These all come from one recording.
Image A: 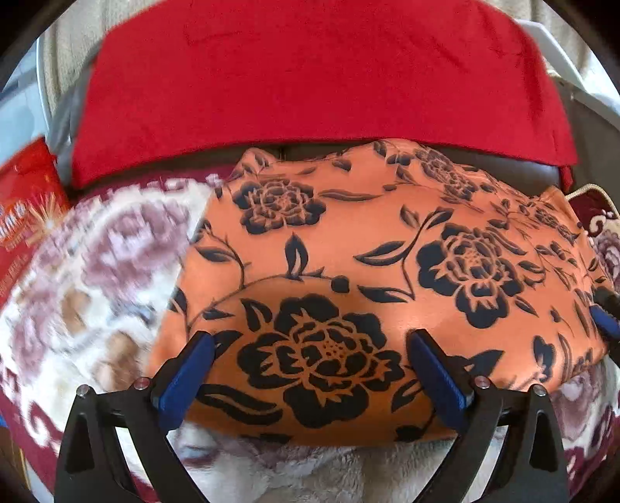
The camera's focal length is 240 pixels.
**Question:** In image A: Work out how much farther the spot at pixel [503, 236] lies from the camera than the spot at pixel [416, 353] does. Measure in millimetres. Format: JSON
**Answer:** {"answer_mm": 42}

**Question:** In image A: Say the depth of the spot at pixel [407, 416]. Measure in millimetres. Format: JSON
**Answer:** {"answer_mm": 82}

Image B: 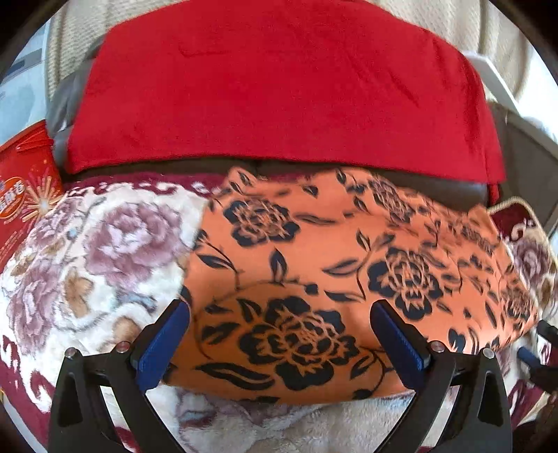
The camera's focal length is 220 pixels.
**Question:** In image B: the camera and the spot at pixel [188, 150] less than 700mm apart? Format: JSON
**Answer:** {"answer": true}

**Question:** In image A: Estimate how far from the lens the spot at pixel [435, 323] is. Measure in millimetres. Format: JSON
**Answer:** {"answer_mm": 107}

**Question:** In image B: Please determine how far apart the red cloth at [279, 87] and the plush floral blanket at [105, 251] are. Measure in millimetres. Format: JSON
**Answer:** {"answer_mm": 394}

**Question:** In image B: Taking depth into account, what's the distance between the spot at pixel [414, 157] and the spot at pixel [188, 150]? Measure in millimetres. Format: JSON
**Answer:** {"answer_mm": 449}

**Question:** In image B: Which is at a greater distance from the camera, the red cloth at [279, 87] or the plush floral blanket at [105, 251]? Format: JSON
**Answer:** {"answer": "red cloth"}

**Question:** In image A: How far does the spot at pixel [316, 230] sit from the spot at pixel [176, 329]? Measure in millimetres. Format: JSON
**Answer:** {"answer_mm": 111}

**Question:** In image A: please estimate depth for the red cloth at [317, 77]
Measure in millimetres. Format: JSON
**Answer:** {"answer_mm": 287}

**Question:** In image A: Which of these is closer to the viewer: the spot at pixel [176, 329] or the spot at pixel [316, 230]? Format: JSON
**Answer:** {"answer": "spot at pixel [176, 329]"}

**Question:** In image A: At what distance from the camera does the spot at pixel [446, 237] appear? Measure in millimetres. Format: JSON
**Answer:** {"answer_mm": 135}

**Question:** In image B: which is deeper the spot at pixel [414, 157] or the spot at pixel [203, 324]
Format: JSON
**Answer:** {"answer": "spot at pixel [414, 157]"}

